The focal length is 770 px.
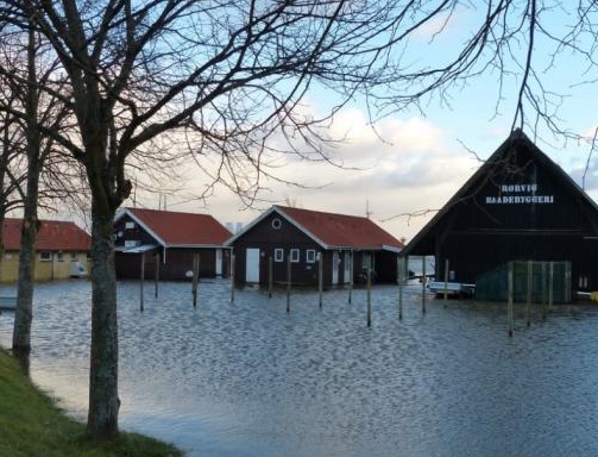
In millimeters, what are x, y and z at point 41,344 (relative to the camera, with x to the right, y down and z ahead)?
(-6249, 2809, 18723)

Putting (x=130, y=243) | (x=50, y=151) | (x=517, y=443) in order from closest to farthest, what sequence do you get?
(x=517, y=443), (x=50, y=151), (x=130, y=243)

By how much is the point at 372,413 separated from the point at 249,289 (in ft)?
104

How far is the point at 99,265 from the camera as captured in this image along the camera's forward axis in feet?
28.2

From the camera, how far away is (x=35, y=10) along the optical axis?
19.4ft

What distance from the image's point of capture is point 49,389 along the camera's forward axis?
42.0 ft

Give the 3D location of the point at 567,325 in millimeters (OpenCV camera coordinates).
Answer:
(8491, 3063, 24286)

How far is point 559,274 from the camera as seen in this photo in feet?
108

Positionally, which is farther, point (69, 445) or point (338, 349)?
point (338, 349)

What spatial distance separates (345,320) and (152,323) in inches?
252

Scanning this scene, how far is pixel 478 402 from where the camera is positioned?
12357 millimetres

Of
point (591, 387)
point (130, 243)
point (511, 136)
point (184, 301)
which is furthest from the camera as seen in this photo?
point (130, 243)

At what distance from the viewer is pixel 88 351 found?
17.5m

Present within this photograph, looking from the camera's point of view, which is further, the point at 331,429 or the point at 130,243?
the point at 130,243

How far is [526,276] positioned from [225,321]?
14.4m

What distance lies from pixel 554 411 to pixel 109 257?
724 centimetres

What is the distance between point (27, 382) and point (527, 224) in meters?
27.1

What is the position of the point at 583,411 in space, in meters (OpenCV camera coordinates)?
(4.38, 2.82, 11.85)

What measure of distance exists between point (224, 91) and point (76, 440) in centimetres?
421

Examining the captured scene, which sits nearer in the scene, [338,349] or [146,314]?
[338,349]

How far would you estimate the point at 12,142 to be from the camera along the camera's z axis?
19.3 meters

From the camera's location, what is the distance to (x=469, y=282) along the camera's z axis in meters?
37.1

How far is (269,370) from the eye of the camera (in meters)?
15.4
